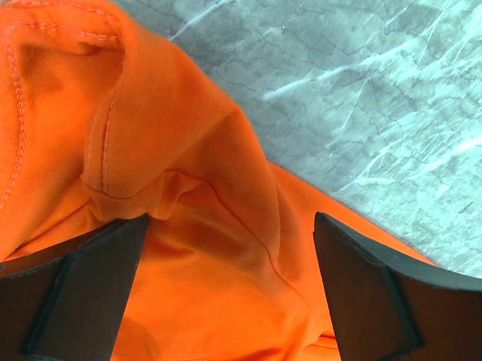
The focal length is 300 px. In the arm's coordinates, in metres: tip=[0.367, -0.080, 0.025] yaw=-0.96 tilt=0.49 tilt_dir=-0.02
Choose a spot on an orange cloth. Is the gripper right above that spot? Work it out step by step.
Orange cloth: pixel (117, 131)
Going straight down, the gripper lands at: (228, 217)
Offset right in the picture ≈ -0.043 m
Offset up in the picture ≈ 0.051 m
Picture right, in the arm's axes = (cos(yaw), sin(yaw)) = (cos(-0.96), sin(-0.96)) = (0.574, -0.819)
Picture up, in the arm's axes = (-sin(yaw), cos(yaw)) = (0.819, 0.574)
Move = offset right * picture right + offset up * picture up = -0.043 * (0.574, -0.819) + 0.051 * (0.819, 0.574) = (0.017, 0.064) m
Goal = tip + move = (0.367, -0.080) + (0.017, 0.064) = (0.384, -0.016) m
Length of the move = sqrt(0.017^2 + 0.064^2) = 0.066 m
Lined up (within 0.02 m)? 0.066 >= 0.02, so no
